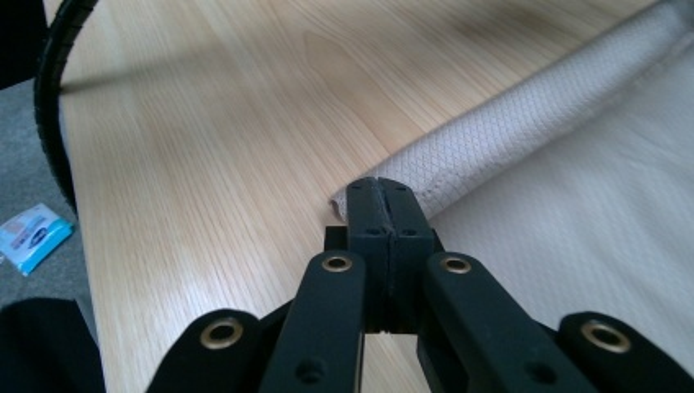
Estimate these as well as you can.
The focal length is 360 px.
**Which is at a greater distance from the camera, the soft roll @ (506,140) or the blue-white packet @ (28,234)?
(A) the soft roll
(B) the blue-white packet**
(B)

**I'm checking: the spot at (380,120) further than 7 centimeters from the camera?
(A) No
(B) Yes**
(B)

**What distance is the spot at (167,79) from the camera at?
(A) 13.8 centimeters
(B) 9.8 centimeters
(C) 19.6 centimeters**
(C)

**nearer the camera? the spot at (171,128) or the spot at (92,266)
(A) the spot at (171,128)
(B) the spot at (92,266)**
(B)

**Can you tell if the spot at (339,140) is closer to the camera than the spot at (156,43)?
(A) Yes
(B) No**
(A)

